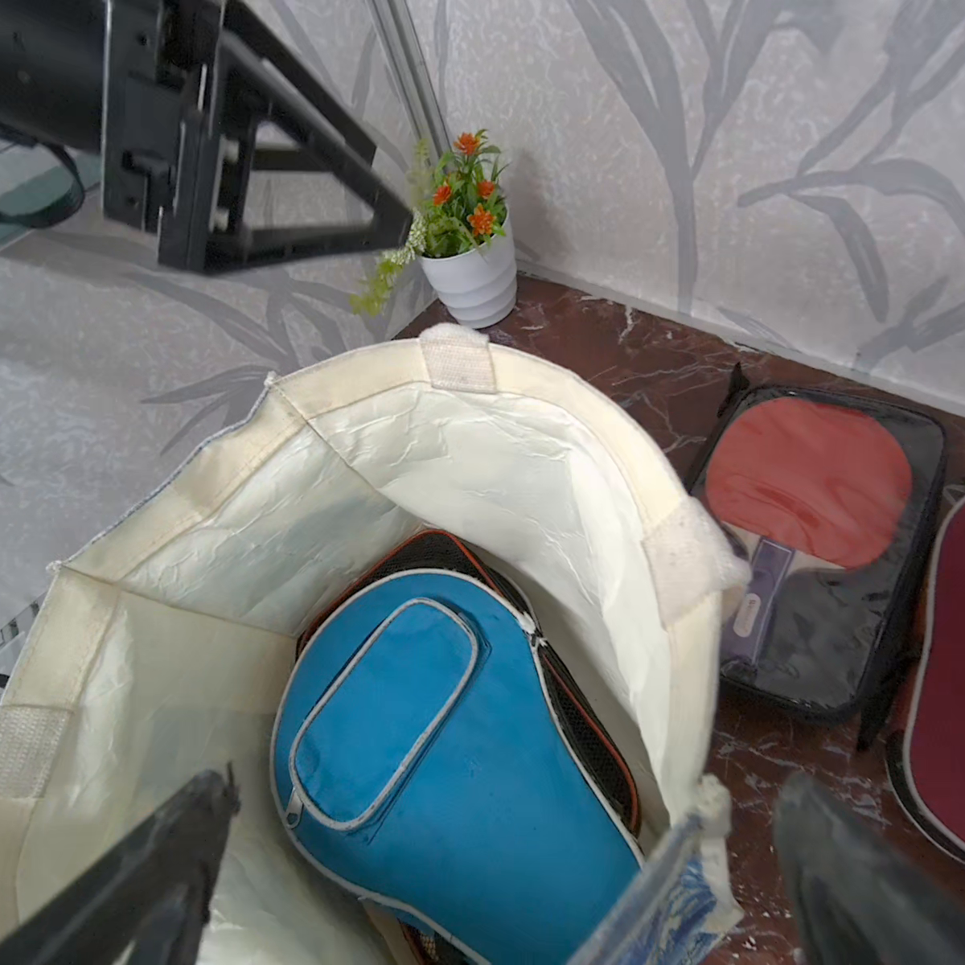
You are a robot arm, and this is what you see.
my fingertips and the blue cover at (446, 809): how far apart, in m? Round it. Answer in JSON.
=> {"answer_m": 0.27}
